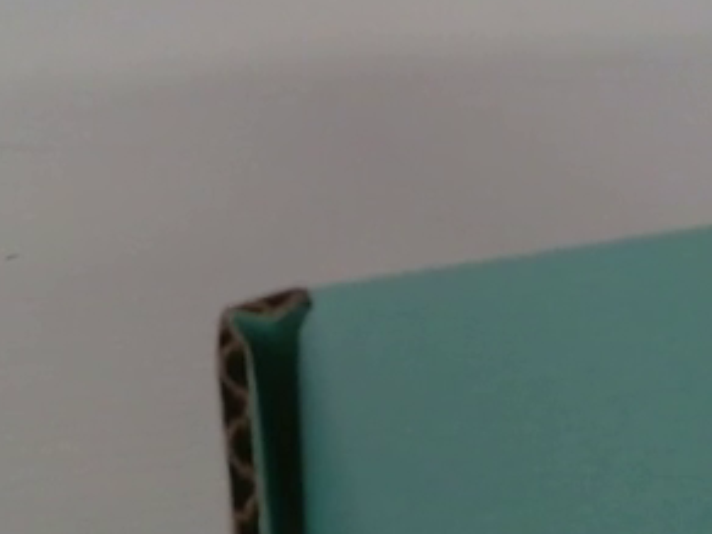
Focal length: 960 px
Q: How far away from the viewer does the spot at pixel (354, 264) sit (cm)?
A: 25.6 centimetres.
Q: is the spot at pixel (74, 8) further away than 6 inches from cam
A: Yep.
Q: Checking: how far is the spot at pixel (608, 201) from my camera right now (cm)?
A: 28.5 centimetres.
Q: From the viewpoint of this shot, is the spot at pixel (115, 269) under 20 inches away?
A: Yep.
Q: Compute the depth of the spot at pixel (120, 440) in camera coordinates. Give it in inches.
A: 8.7 inches.
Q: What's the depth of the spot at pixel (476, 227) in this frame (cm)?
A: 27.0 centimetres.
